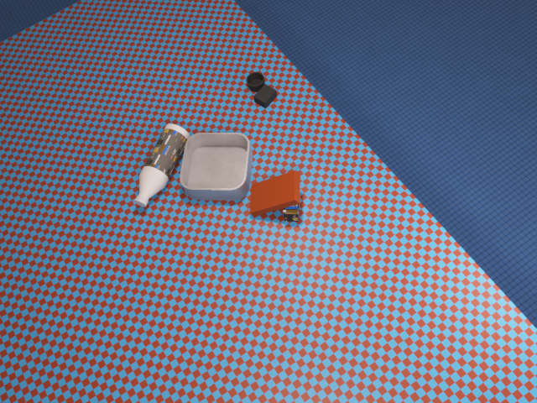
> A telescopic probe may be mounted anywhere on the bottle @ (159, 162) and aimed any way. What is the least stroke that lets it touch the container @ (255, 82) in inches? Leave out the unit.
8.2
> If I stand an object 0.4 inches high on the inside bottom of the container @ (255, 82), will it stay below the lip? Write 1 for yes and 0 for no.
1
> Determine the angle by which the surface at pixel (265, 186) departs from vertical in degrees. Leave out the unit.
60
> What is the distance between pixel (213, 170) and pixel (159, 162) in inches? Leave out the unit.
5.2
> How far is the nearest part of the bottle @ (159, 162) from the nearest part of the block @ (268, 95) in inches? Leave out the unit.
7.6
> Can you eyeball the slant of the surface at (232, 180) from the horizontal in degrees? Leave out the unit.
0
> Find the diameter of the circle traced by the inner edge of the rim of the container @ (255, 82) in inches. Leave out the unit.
1.6
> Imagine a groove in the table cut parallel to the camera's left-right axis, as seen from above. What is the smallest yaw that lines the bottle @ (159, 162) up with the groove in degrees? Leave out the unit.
69
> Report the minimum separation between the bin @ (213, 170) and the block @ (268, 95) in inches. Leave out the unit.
4.7
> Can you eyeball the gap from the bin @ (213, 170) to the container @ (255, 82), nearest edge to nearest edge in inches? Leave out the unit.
6.4
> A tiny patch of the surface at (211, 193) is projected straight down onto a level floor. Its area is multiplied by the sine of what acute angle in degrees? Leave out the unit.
2
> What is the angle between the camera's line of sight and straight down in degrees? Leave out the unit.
27
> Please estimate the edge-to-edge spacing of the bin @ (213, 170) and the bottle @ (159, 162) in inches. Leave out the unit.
0.4
